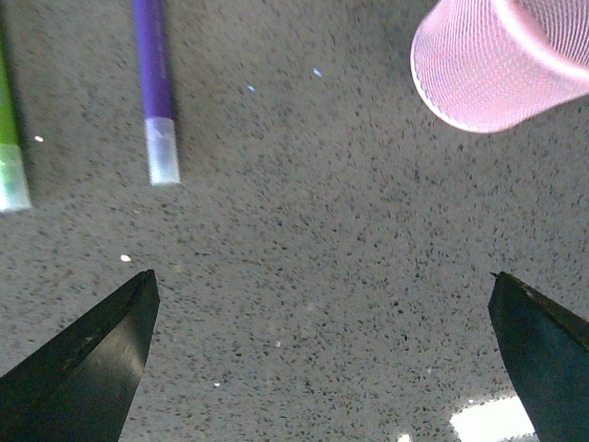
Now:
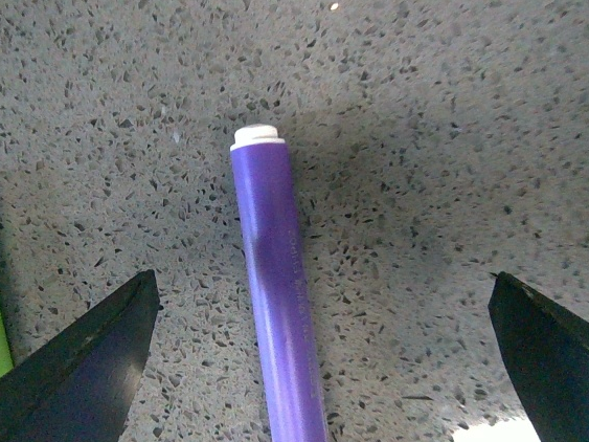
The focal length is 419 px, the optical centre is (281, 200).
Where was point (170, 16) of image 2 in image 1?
out of view
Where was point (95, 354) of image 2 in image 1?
on the gripper
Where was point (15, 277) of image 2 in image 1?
[7, 27]
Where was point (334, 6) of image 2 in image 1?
out of view
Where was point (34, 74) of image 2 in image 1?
out of view
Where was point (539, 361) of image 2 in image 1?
on the gripper
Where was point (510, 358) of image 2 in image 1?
on the gripper
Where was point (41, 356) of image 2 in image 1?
on the gripper
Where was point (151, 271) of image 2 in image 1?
on the gripper
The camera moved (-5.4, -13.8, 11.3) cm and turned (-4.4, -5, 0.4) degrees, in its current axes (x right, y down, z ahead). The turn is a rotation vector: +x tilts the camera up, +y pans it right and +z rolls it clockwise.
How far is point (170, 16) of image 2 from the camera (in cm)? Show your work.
In image 1: out of view, so can't triangulate
Depth by eye ≈ 12.3 cm
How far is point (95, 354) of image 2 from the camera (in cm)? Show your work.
In image 1: it moves with the camera, so can't triangulate
Depth by eye ≈ 7.1 cm
